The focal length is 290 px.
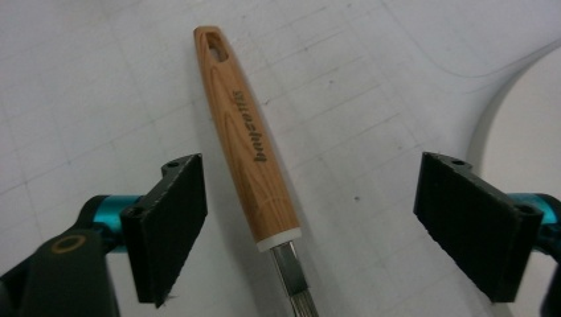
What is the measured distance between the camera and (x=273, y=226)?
0.376 feet

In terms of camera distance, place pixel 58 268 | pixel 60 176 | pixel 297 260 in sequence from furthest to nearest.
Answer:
pixel 60 176
pixel 297 260
pixel 58 268

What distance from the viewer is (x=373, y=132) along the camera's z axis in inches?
5.88

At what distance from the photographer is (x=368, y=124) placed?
0.151 metres

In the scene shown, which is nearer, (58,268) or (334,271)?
(58,268)

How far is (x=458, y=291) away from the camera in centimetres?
12.9

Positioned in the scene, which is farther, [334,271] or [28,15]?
[28,15]

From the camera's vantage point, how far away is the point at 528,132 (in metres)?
0.135

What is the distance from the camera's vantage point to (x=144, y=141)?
152 mm

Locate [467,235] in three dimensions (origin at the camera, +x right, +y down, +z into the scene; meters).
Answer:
(0.050, 0.021, 0.077)

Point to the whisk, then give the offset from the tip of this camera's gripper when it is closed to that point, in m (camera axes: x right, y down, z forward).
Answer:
(248, 141), offset (-0.023, -0.014, 0.014)

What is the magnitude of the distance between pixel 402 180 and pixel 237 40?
11.9 cm

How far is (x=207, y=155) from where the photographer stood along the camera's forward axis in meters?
0.149

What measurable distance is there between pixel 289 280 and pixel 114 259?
77mm

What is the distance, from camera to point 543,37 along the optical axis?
0.526ft

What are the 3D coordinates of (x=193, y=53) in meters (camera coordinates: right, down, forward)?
(-0.050, -0.060, 0.165)

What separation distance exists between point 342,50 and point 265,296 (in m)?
0.135

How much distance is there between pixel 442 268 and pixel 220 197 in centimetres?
11.0
